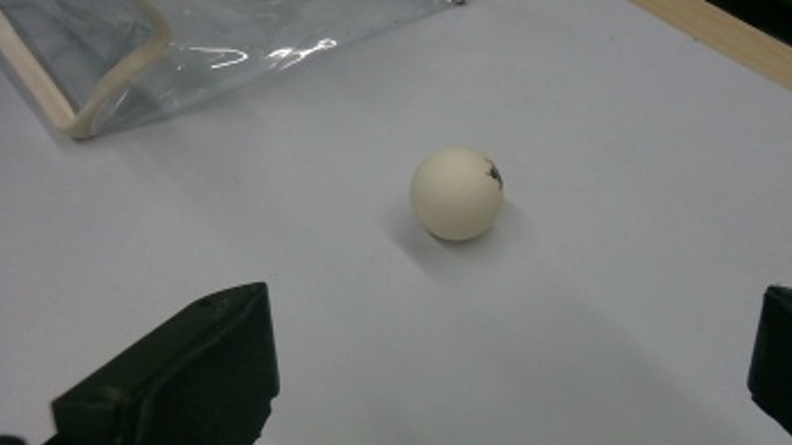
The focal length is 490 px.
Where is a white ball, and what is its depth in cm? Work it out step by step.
Position in the image: (456, 179)
Endpoints: (456, 147), (456, 240)
Apparent size = 240 − 147 = 93 px
True size ≈ 3.8 cm
Distance = focal length × true size / apparent size = 490 × 3.8 / 93 = 20.0 cm
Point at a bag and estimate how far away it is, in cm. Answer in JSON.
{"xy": [91, 57], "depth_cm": 26.5}
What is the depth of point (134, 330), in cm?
18.4
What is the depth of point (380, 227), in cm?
22.2
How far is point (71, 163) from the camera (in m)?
0.23
